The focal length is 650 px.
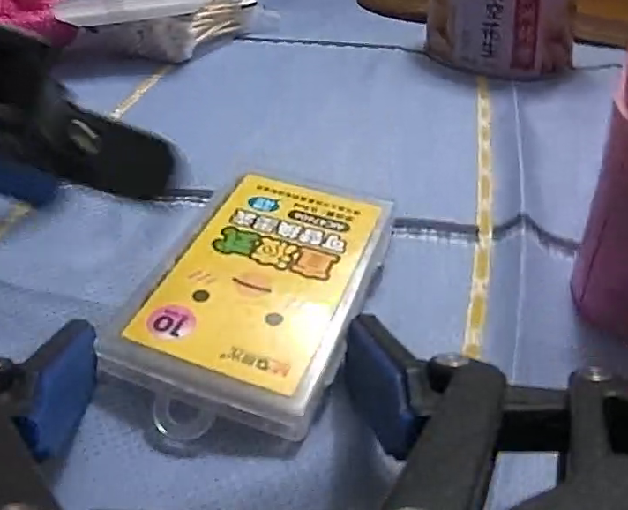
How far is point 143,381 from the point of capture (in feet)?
0.443

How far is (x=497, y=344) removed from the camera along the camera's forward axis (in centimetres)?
16.9

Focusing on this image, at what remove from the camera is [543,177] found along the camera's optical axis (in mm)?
229

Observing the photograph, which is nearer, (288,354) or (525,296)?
(288,354)

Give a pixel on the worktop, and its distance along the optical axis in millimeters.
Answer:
[324, 105], 276 millimeters

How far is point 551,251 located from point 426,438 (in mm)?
134

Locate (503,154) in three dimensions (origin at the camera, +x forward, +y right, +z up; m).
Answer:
(0.242, 0.073, 0.036)

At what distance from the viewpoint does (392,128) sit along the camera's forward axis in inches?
10.19

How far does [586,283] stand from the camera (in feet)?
0.570

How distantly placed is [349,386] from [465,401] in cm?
4.7

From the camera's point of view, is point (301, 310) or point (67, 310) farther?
point (67, 310)

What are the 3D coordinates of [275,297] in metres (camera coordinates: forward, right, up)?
(0.148, -0.008, -0.010)

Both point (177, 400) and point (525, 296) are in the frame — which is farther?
point (525, 296)

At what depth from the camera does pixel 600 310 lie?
171mm

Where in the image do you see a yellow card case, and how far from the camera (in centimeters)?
(253, 299), 14.7 centimeters

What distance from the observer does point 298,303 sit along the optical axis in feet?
0.479

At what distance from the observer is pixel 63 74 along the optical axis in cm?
30.7

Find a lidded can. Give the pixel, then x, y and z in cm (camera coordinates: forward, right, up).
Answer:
(500,8), at (28.3, 9.0, 11.1)

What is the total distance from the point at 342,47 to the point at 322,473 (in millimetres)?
254

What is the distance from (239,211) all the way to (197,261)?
0.021 meters
